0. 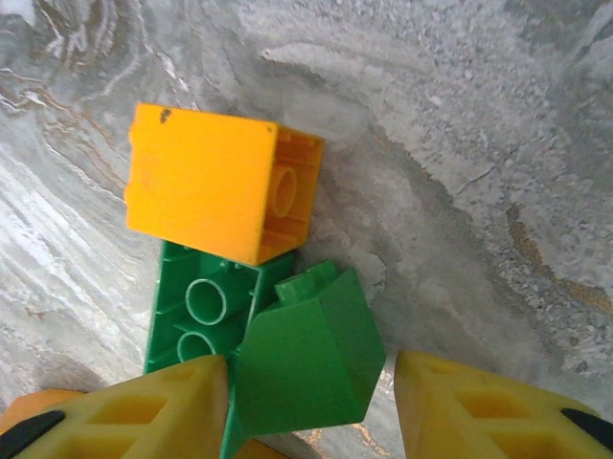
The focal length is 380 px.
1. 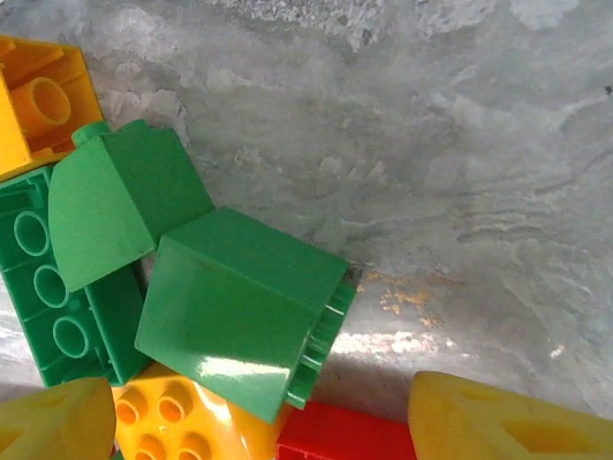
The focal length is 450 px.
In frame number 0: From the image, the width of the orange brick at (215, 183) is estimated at 3 centimetres.
